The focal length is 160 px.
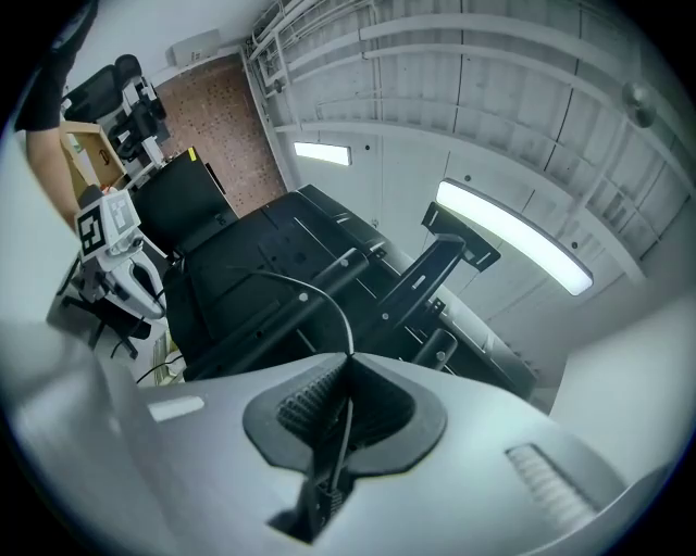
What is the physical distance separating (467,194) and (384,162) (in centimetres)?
108.2

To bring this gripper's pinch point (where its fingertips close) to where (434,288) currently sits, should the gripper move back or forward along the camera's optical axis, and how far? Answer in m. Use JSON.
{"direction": "forward", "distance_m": 0.210}

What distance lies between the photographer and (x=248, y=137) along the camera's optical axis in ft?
6.946

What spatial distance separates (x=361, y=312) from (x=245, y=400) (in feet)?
0.853

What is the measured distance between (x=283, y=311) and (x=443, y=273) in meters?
0.325

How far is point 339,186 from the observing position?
92.71 inches

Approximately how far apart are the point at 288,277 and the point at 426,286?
28.5 cm

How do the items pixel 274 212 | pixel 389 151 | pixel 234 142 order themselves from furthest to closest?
pixel 234 142
pixel 389 151
pixel 274 212

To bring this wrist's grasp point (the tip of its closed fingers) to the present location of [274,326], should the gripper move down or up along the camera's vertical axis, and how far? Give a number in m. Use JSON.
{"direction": "down", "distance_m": 0.027}

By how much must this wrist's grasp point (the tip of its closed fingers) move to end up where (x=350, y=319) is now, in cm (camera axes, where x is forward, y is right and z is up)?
(18.3, 0.6, -2.8)

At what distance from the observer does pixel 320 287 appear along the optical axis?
26.8 centimetres

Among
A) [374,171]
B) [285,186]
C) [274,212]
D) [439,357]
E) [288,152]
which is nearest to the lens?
[439,357]

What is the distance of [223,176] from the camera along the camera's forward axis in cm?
223.5

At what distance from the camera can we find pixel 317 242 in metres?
0.370

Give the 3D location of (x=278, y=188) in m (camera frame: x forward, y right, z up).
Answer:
(3.170, -1.582, 1.895)

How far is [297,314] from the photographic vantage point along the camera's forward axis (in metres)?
0.248

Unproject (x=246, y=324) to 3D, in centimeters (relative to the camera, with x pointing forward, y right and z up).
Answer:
(33.2, -24.2, -11.4)

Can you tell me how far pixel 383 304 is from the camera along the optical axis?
0.299 metres

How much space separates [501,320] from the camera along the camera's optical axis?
1.590 meters

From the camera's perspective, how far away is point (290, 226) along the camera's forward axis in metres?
0.392

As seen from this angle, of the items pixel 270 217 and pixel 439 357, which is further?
pixel 270 217

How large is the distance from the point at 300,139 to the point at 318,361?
3.228m

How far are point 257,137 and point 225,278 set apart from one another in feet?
11.142

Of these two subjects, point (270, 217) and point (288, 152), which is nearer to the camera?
point (270, 217)

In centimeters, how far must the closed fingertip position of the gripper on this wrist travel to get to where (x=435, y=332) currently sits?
20.7

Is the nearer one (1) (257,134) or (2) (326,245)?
(2) (326,245)

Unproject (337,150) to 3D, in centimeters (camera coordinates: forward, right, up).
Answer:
(146.5, -14.3, 130.1)
